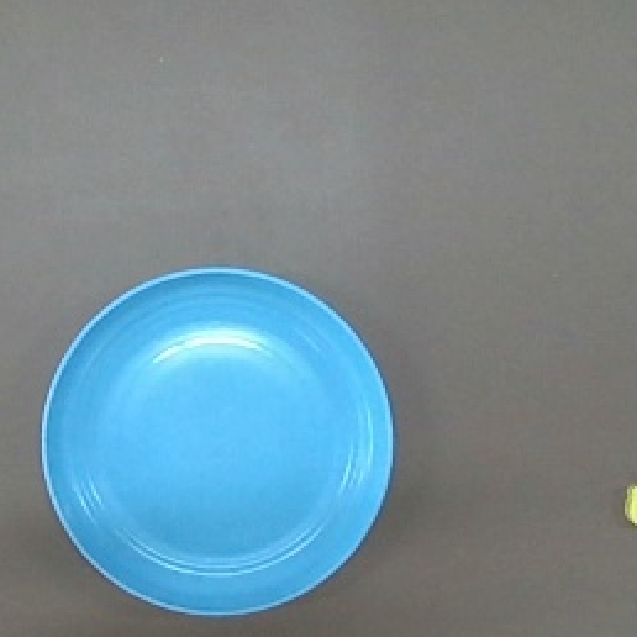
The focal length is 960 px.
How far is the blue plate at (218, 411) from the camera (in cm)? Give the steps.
Real size ≈ 19.6 cm
Edges: (43, 441), (391, 441)
Size in the image = 391 - 43 = 348 px
Distance from the camera = focal length × real size / size in the image = 960 × 19.6 / 348 = 54.1 cm
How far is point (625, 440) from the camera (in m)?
0.568
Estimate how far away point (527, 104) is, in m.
0.548
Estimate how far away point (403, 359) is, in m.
0.560
